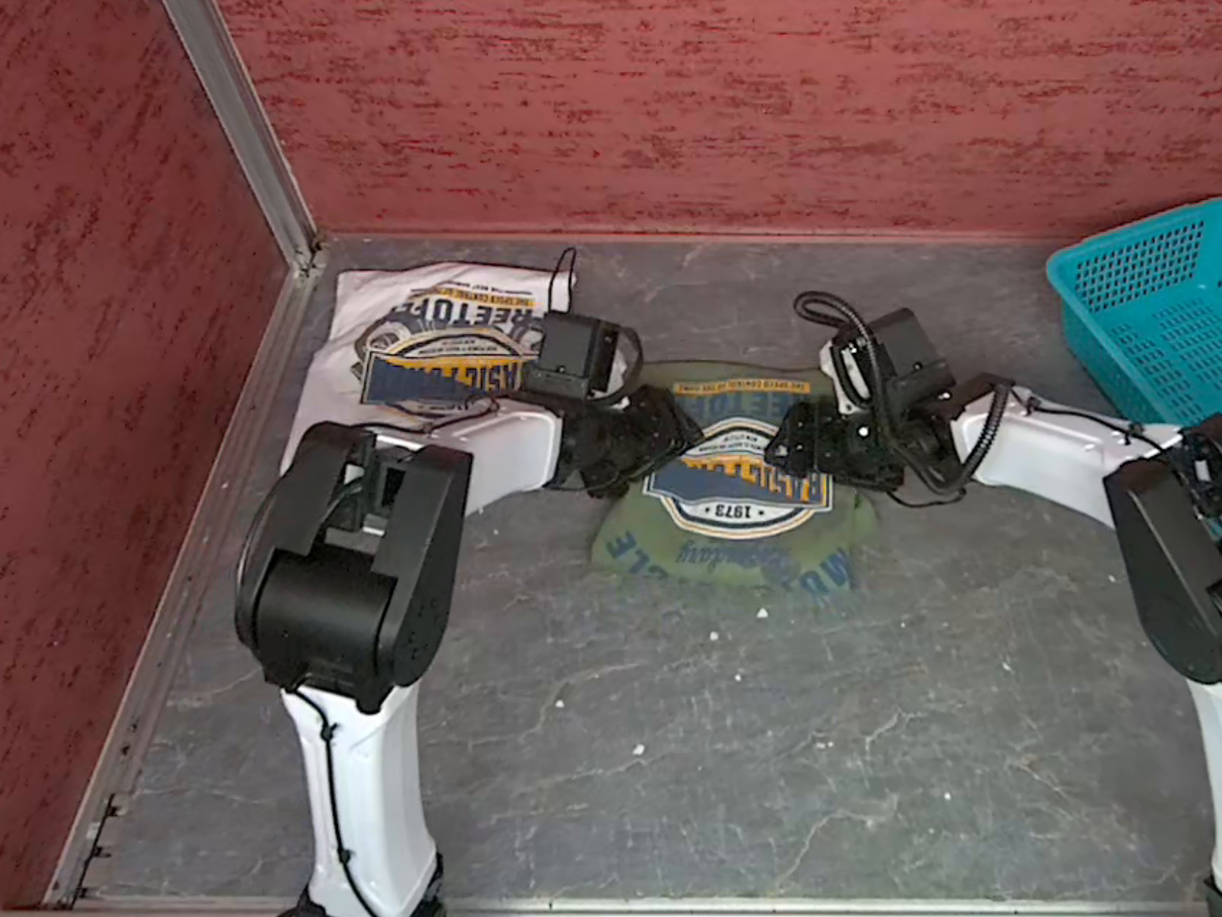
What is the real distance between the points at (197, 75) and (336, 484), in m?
0.697
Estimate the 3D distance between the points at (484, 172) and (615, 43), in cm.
24.5
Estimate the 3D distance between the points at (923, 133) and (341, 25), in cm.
61.7
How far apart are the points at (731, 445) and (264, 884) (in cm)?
51.7
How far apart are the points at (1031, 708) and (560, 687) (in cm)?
40.4
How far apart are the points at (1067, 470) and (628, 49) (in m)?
0.646
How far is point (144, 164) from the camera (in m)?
0.964
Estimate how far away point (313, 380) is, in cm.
106.4
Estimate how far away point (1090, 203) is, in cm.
123.3
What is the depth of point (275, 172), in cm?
117.6
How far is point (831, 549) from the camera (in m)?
0.941
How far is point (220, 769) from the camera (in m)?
0.849
